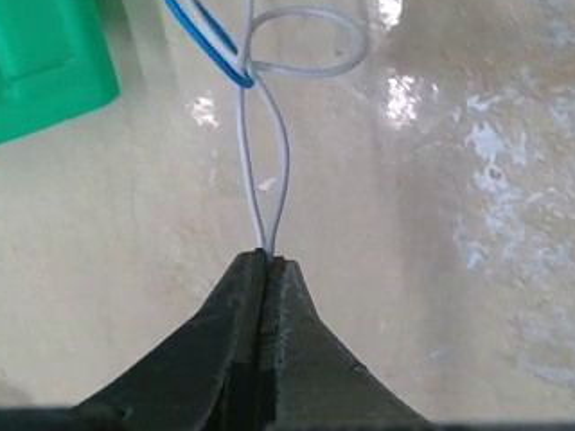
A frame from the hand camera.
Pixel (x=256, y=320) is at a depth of 4 inches.
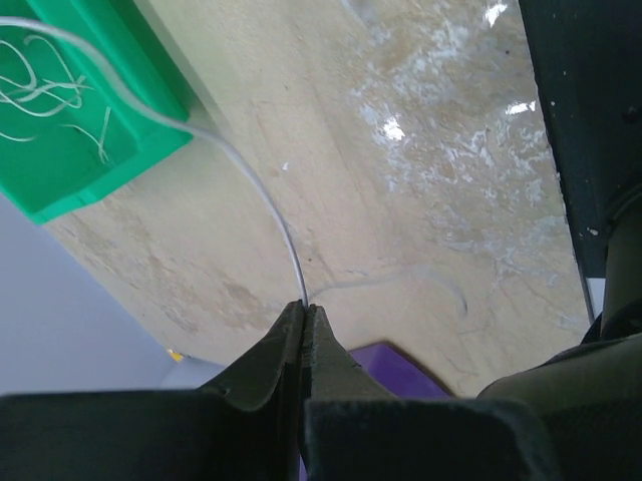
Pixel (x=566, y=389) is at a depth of 3 inches.
